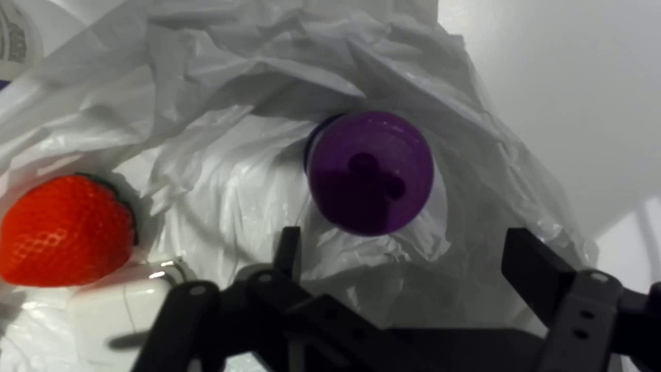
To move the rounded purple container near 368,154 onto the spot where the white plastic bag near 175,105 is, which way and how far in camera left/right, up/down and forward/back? 7.0 centimeters to the left, 2.0 centimeters up, 1.4 centimeters forward
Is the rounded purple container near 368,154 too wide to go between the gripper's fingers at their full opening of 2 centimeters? yes
